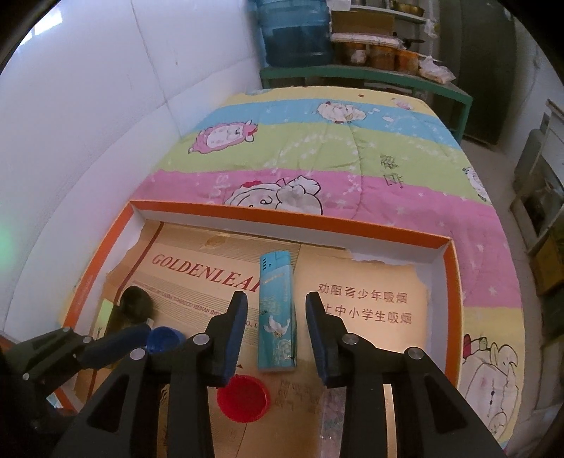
(1) Please compare the spot at pixel (125,311) and the spot at pixel (163,130) and say which is nearer to the camera. Reply in plain English.
Solution: Of the spot at pixel (125,311) and the spot at pixel (163,130), the shallower in depth is the spot at pixel (125,311).
(2) Depth estimate for the spot at pixel (379,117), please. Reply in plain English.
Solution: From the look of it, the spot at pixel (379,117) is 0.294 m from the camera.
(3) Estimate depth: the spot at pixel (337,152). Reply in plain English.
Solution: The range from the camera to the spot at pixel (337,152) is 0.240 m.
(4) Which sits closer to the camera, the spot at pixel (265,255) or the spot at pixel (342,189), in this frame? Reply in plain English.
Solution: Depth-wise, of the spot at pixel (265,255) and the spot at pixel (342,189), the nearer is the spot at pixel (265,255).
(5) does the spot at pixel (265,341) exceed 0.2 m in distance from the camera
Answer yes or no.
Solution: No.
